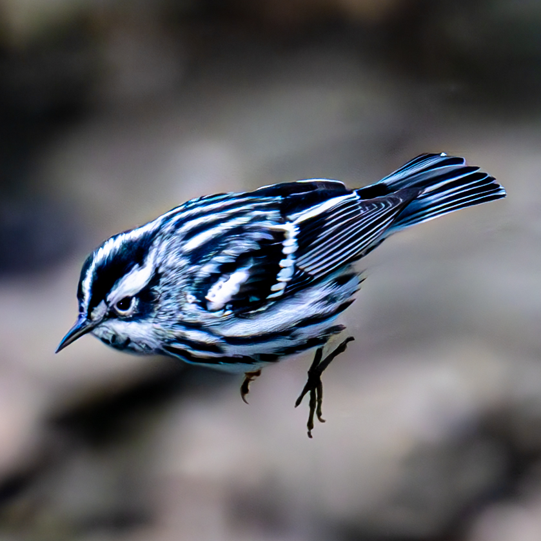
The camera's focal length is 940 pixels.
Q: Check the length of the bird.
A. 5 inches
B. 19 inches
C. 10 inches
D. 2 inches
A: A.
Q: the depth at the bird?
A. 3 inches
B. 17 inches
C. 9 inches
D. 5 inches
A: C.
